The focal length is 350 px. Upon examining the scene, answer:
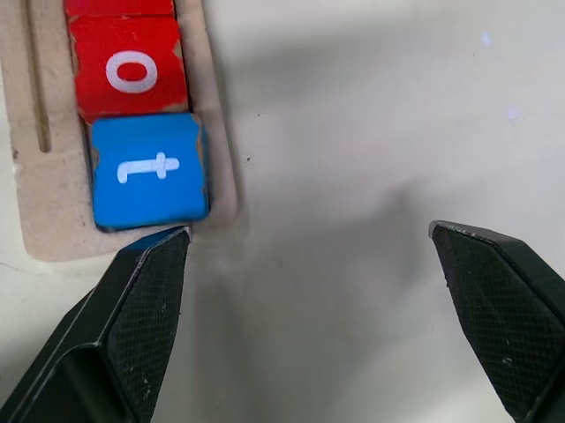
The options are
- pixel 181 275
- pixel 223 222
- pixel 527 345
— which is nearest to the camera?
pixel 527 345

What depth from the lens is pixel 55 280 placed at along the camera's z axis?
11.1 centimetres

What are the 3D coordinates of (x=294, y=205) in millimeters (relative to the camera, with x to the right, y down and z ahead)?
(6, -2, 139)

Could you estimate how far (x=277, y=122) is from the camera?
14.2 centimetres

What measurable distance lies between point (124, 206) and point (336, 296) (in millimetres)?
84

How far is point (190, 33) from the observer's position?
0.12 m

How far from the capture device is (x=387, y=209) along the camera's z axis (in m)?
0.15

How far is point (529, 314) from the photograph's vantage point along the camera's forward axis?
0.06 m

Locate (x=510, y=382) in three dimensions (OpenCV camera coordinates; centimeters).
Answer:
(4.7, 3.5, 7.0)

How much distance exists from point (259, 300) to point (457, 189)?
0.10 metres

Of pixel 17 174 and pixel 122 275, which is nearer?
pixel 122 275

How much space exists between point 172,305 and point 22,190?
0.06m

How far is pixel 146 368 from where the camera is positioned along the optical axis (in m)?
0.07

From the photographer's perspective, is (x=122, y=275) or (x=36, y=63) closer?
(x=122, y=275)

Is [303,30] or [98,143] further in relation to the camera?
[303,30]

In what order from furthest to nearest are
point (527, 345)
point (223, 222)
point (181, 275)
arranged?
point (223, 222)
point (181, 275)
point (527, 345)

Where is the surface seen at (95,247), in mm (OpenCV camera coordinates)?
(-55, 11, 104)

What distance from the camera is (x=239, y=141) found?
0.14m

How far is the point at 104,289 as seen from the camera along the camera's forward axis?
6.5 centimetres

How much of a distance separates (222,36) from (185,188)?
0.238ft

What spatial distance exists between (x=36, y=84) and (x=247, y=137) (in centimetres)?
7.1

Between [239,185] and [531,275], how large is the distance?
94 millimetres

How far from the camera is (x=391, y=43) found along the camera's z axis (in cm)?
16.1
